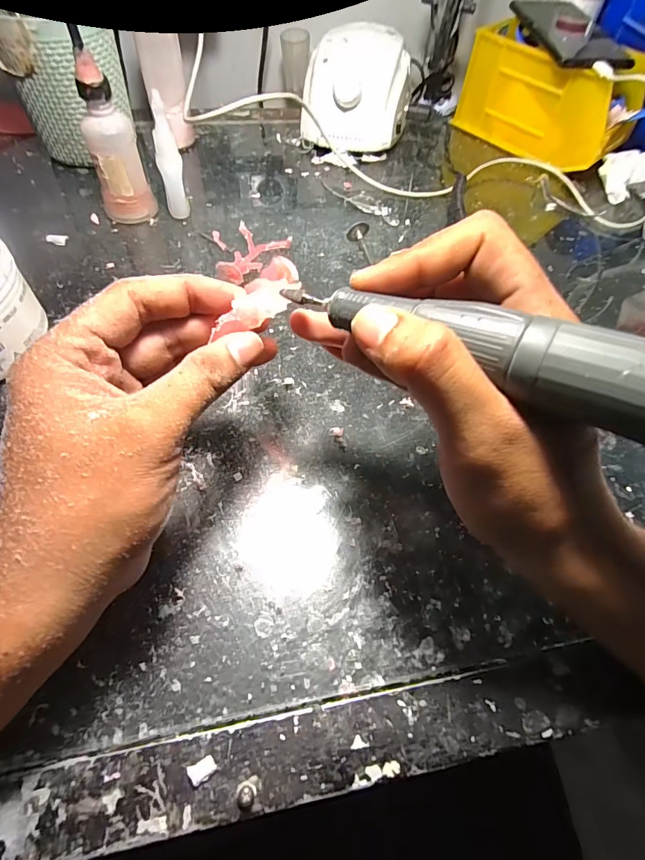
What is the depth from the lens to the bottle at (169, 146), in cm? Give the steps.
Edge pixels: (151, 90), (186, 219)
Real size parallel to the image plane: about 10.9 cm
Size in the image = sqrt((186 - 151)^2 + (219 - 90)^2) = 134 px
Focal length: about 420 px
Depth = focal length * real size / size in the image = 420 * 10.9 / 134 = 34.2 cm
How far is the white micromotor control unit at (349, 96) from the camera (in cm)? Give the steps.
Edge pixels: (355, 22), (355, 154)
Real size parallel to the image plane: about 13.8 cm
Size in the image = 154 - 22 = 132 px
Depth = focal length * real size / size in the image = 420 * 13.8 / 132 = 43.9 cm
